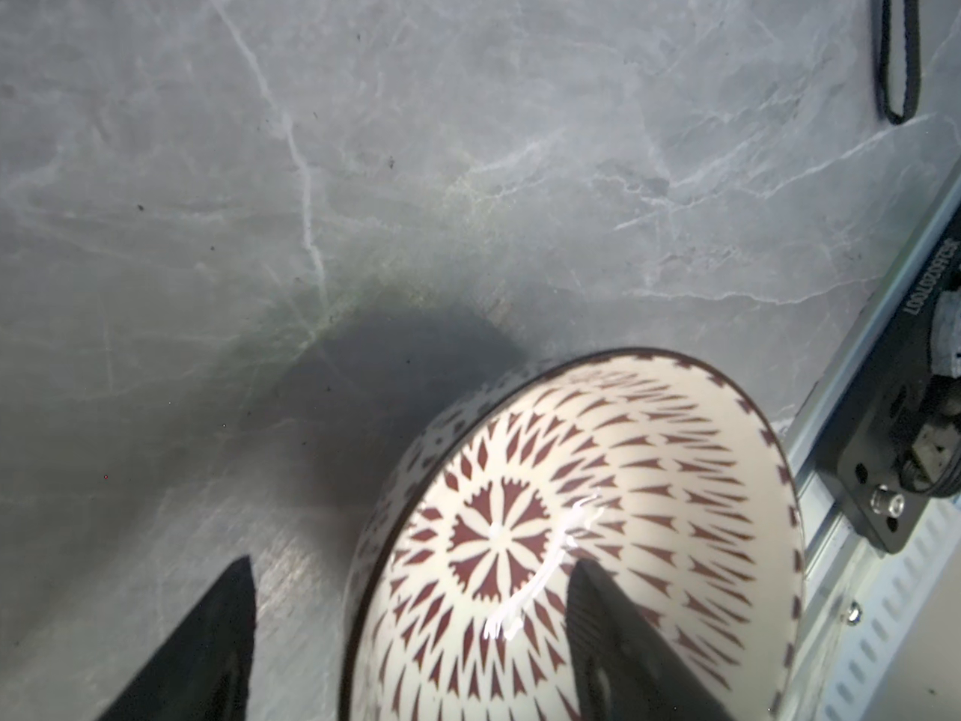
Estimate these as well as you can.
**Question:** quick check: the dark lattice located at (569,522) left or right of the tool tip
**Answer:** Right.

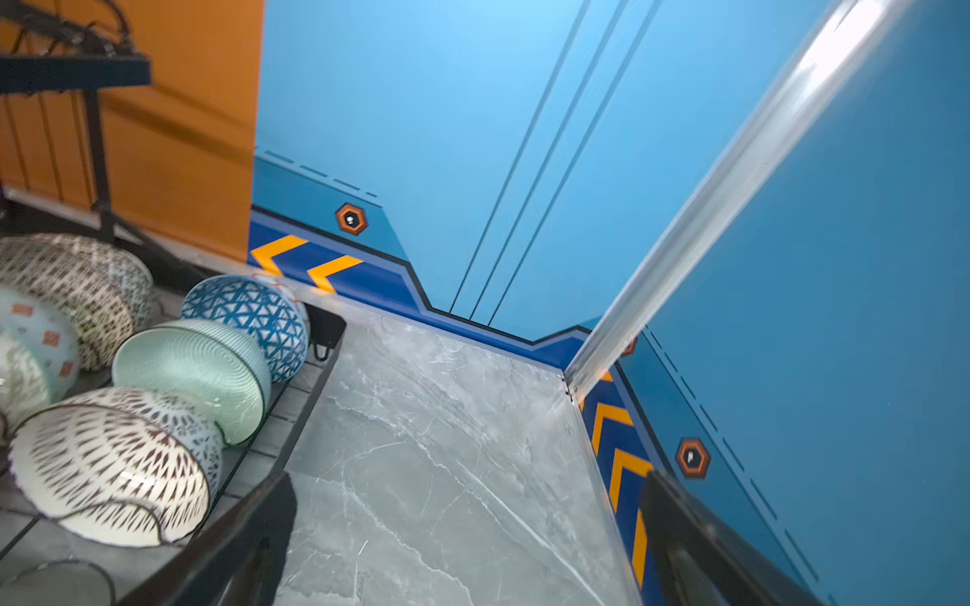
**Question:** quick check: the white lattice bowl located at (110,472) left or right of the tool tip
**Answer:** Left.

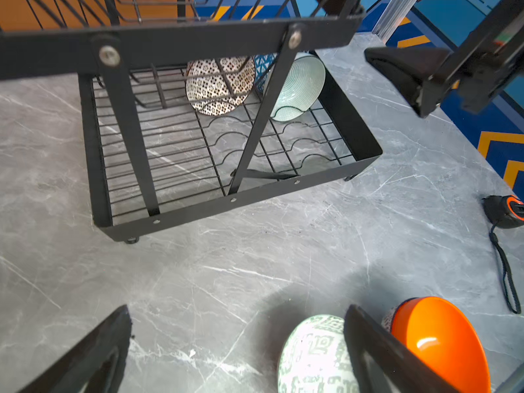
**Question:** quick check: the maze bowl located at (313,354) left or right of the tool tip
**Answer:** Right.

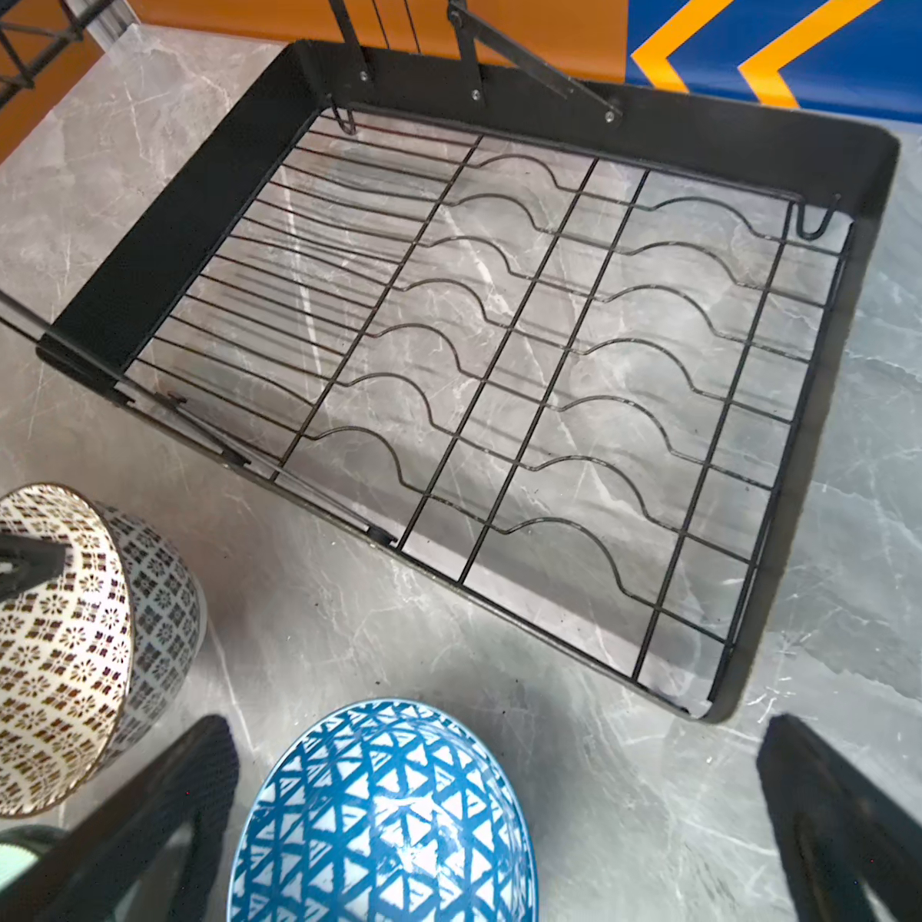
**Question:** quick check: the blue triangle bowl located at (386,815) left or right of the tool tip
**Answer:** Left.

